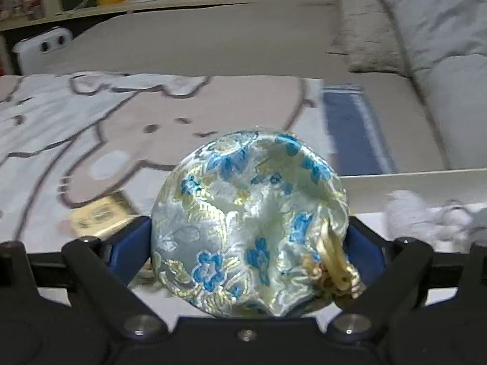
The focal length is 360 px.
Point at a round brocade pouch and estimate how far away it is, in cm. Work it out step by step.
Pixel: (248, 228)
Edges: (151, 242), (348, 209)
Apparent span = √((348 − 151)² + (242 − 209)²) = 200 px
Actual span ≈ 7.3 cm
Depth = focal length × actual span / apparent span = 360 × 7.3 / 200 = 13.1 cm
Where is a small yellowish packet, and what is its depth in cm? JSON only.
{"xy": [103, 213], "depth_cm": 36.0}
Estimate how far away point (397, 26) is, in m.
0.654
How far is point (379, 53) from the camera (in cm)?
70.9
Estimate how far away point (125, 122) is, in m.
0.549
